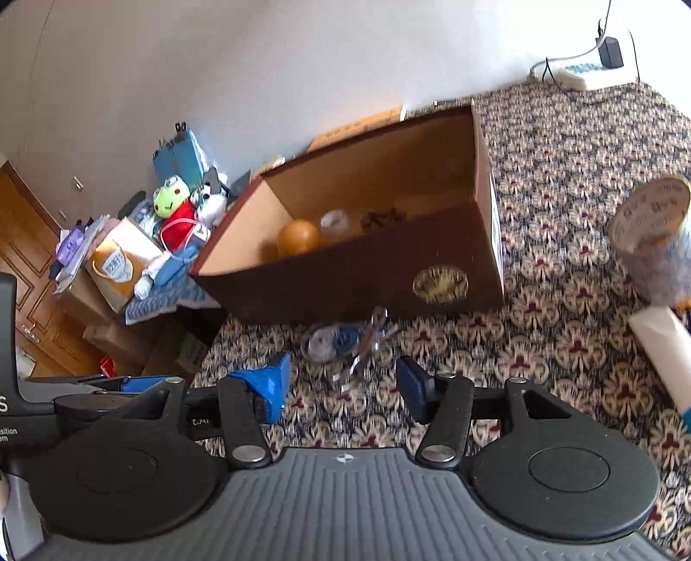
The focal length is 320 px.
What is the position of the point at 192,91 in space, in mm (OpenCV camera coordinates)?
(-437, -546, 723)

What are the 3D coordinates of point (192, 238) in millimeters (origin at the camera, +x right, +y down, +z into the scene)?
(-378, -106, 726)

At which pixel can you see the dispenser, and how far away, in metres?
(334, 340), 0.289 metres

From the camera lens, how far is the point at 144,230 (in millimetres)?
795

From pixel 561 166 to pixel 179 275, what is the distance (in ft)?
2.52

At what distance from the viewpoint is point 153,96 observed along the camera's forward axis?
75.2 centimetres

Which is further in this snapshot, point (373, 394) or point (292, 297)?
point (292, 297)

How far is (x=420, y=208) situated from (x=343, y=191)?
11.4 centimetres

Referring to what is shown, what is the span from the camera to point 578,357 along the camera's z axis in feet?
0.58

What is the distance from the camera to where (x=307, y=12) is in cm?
51.4

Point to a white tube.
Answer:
(660,350)

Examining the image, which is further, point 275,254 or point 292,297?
point 275,254

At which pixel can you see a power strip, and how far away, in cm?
[582,75], 36.9 cm

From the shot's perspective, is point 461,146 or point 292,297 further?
point 461,146

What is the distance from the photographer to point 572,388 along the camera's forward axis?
0.540 feet

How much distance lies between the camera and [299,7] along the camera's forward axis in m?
0.51

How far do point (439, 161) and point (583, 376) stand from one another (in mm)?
289

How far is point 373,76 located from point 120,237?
786 millimetres

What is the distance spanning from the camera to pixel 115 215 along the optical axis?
1.26m

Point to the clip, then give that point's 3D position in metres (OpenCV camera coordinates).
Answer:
(371, 340), at (0.021, 0.047, 0.249)

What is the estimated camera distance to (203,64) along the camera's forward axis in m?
0.65
